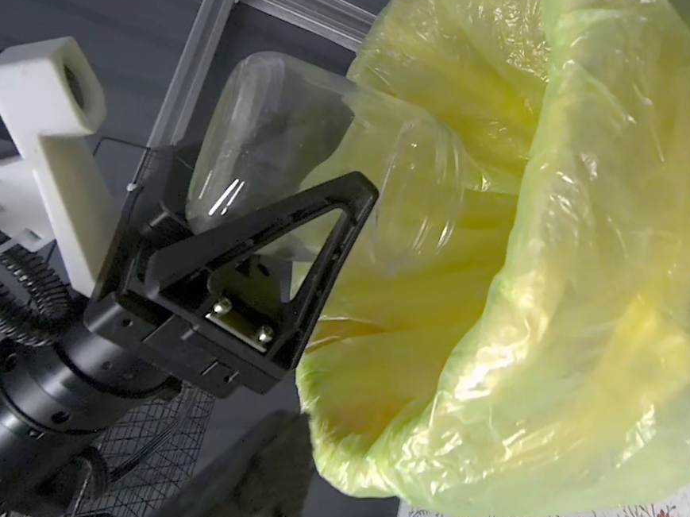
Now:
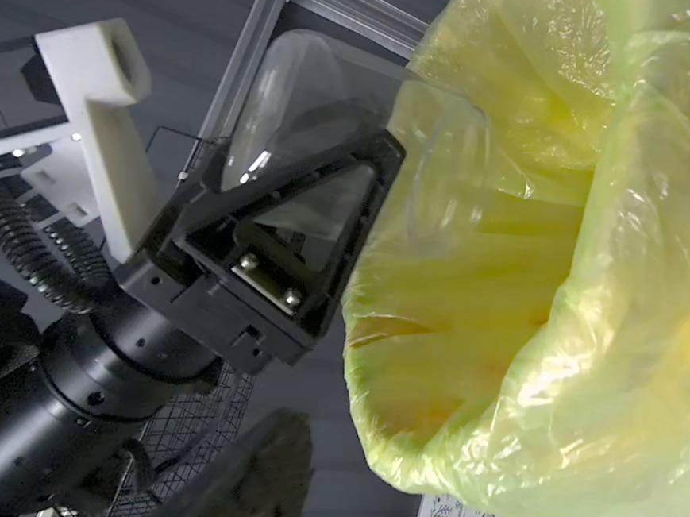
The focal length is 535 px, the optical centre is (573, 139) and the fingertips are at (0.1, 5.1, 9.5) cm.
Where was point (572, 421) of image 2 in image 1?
[513, 411]
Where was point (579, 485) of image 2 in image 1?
[524, 476]
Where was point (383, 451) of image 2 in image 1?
[331, 456]
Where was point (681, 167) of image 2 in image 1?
[611, 147]
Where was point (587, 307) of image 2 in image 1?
[520, 294]
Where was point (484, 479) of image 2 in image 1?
[427, 477]
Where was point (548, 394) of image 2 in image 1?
[485, 386]
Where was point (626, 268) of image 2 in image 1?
[559, 252]
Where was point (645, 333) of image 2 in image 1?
[582, 318]
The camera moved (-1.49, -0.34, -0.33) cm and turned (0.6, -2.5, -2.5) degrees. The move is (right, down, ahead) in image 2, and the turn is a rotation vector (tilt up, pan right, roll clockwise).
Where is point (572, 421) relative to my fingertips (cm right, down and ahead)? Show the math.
Match in image 1: (513, 411)
Lens distortion: small
With the camera's turn undone = (513, 411) rotated by (-0.6, 2.5, 2.5) degrees = (524, 414)
Shift in x = 524 - 572 = -48 px
Pixels from centre = 524 - 573 = -49 px
Depth = (focal length * move right - pixels from centre * move ahead) / shift = (535 * (-1.49) - (-49) * (-0.33)) / (-48) = (-797.15 - 16.17) / (-48) = -813.32 / (-48) = 16.9 cm
Right of the camera: about 0.0 cm
Down from the camera: about 8.3 cm
From the fingertips = (right, down, depth) - fingertips = (0.0, 8.3, 16.9) - (0.1, 5.1, 9.5) = (-0.1, 3.2, 7.4) cm
Would closing now pinch that exact spot? no
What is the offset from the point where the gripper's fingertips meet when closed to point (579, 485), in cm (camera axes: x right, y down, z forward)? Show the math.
Match in image 1: (524, 476)
Lens distortion: small
With the camera's turn undone = (524, 476) rotated by (-0.6, 2.5, 2.5) degrees = (532, 481)
Shift in x = 532 - 579 = -47 px
Pixels from centre = 532 - 573 = -41 px
Depth = (focal length * move right - pixels from centre * move ahead) / shift = (535 * (-1.49) - (-41) * (-0.33)) / (-47) = (-797.15 - 13.53) / (-47) = -810.68 / (-47) = 17.2 cm
Right of the camera: about 0.2 cm
Down from the camera: about 10.4 cm
From the fingertips = (right, down, depth) - fingertips = (0.2, 10.4, 17.2) - (0.1, 5.1, 9.5) = (0.1, 5.3, 7.7) cm
Would closing now pinch that exact spot? no
